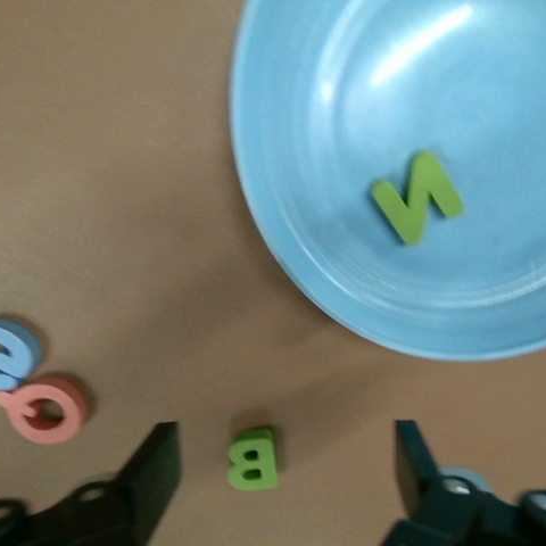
In the left-right direction, the blue plate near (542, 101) is displaced from the claw by 11cm right.
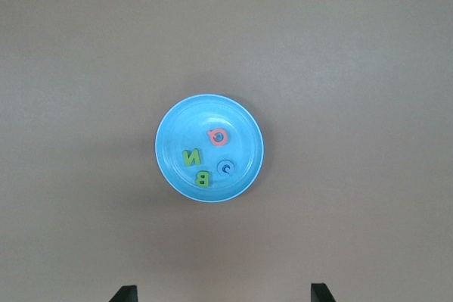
In the left-right direction, the blue plate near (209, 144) is displaced from the claw by 5cm left.
